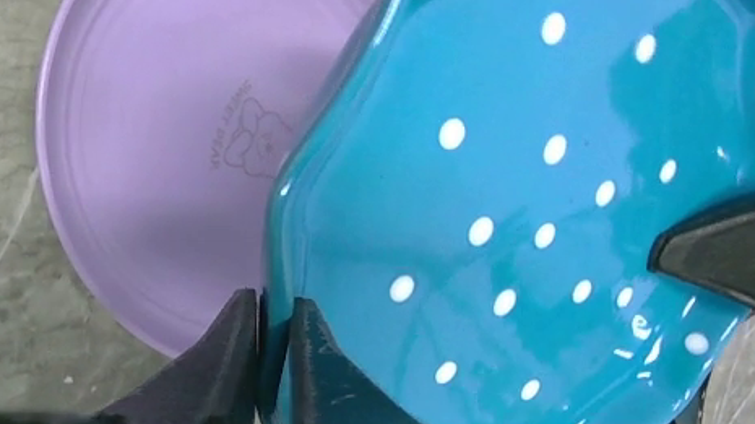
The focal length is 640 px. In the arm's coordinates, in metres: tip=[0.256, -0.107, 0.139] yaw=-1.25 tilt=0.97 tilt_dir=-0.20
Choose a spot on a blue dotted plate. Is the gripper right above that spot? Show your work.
Blue dotted plate: pixel (588, 69)
Where the gripper would land: (106, 254)
Gap right in the image ~ 0.080 m
Gap up in the image ~ 0.060 m
Image right, in the arm's axes = (cos(yaw), sin(yaw)) = (cos(-1.25), sin(-1.25)) = (0.315, -0.949)
Image up, in the arm's axes = (-sin(yaw), cos(yaw)) = (0.949, 0.315)
Move = gap right * image right + gap up * image up = 0.080 * (0.315, -0.949) + 0.060 * (0.949, 0.315) = (0.082, -0.057) m
New position = tip + move = (0.256, -0.107) + (0.082, -0.057) = (0.338, -0.164) m
Distance to move = sqrt(0.082**2 + (-0.057)**2) = 0.100 m
Lined up (within 0.02 m)? 0.100 >= 0.02, so no
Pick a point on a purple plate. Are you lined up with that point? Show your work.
Purple plate: pixel (202, 28)
Where the gripper would land: (106, 254)
Gap right in the image ~ 0.040 m
Gap up in the image ~ 0.092 m
Image right, in the arm's axes = (cos(yaw), sin(yaw)) = (cos(-1.25), sin(-1.25)) = (0.315, -0.949)
Image up, in the arm's axes = (-sin(yaw), cos(yaw)) = (0.949, 0.315)
Move = gap right * image right + gap up * image up = 0.040 * (0.315, -0.949) + 0.092 * (0.949, 0.315) = (0.100, -0.009) m
New position = tip + move = (0.256, -0.107) + (0.100, -0.009) = (0.356, -0.116) m
Distance to move = sqrt(0.100**2 + (-0.009)**2) = 0.100 m
Lined up (within 0.02 m)? 0.100 >= 0.02, so no
